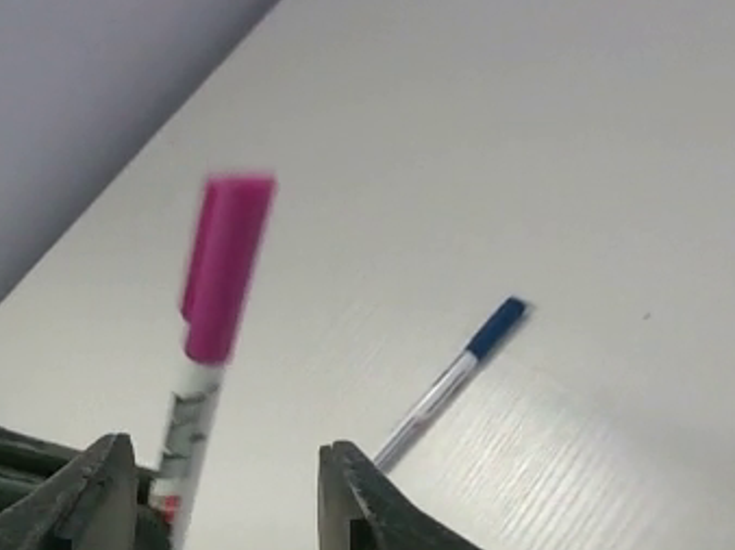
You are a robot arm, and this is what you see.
Question: If you had to move the blue-capped pen seen at (512, 311) by hand to line it up with the gripper, which sideways direction in the image would you move it?
Answer: left

Question: If the magenta-capped pen seen at (235, 203) were pushed to the blue-capped pen seen at (512, 311), would it move closer to the viewer or farther from the viewer?
Answer: farther

Question: Which way, left or right, should the blue-capped pen seen at (512, 311) be dragged across the image to reach the magenta-capped pen seen at (235, 203)?
Answer: left

